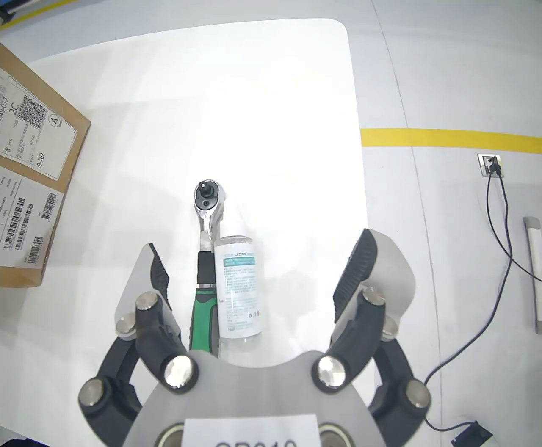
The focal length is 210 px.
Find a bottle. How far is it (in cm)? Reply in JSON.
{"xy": [238, 288], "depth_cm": 18.6}
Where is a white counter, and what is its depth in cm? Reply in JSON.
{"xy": [276, 105], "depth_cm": 26.8}
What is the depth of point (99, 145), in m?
0.27
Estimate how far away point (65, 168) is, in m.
0.26
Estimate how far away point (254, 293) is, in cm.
19.3
